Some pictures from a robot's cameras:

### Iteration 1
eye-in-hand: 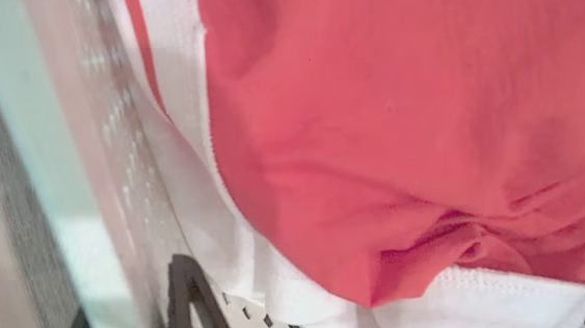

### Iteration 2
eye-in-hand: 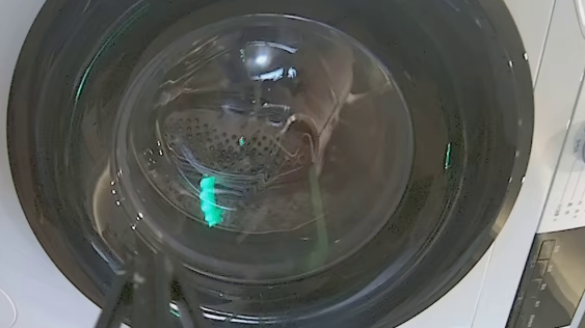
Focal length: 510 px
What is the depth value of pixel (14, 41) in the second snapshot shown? About 17.4 inches
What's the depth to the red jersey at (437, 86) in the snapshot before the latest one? About 5.4 inches
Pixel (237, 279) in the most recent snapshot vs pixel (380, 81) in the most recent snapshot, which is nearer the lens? Pixel (380, 81) in the most recent snapshot
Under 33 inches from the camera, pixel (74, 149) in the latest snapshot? Yes
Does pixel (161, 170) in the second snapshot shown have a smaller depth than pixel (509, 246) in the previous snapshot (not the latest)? No
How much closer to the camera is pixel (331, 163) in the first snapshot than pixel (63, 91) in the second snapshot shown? 12.4 inches
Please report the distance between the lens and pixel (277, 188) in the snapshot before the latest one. About 5.0 inches
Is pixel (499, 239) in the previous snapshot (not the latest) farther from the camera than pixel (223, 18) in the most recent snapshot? No
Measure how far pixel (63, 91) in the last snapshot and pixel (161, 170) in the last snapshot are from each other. About 5.4 inches
